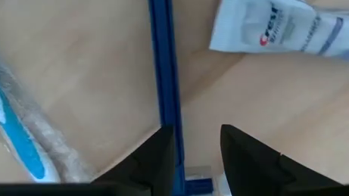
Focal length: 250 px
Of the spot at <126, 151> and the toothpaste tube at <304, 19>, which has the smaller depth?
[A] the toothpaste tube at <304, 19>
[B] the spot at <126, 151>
A
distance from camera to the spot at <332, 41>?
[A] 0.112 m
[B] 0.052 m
A
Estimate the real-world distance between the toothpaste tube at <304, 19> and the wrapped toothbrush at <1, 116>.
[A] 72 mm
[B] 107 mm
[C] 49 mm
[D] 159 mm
D
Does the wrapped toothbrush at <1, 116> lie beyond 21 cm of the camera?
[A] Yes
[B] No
B
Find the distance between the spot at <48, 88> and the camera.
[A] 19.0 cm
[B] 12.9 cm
B
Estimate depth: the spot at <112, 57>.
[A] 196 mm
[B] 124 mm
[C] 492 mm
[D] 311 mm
B
